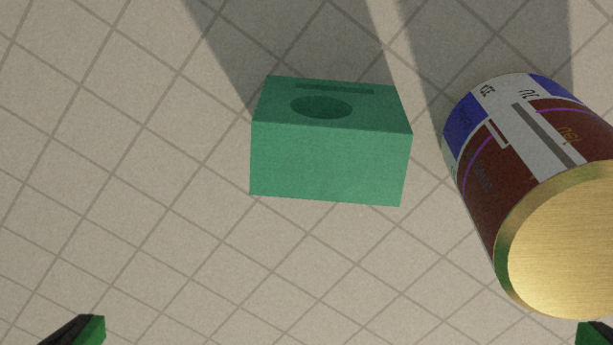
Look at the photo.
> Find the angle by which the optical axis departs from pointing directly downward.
28 deg.
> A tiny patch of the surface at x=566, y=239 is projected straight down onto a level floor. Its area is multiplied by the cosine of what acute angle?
0 deg.
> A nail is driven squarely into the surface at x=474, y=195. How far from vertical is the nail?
90 deg.
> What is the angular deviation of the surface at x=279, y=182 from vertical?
90 deg.
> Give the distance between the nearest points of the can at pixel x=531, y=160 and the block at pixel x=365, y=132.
29 millimeters.
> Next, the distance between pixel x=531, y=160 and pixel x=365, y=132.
67 millimeters.
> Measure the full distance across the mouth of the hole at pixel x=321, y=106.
30 millimeters.
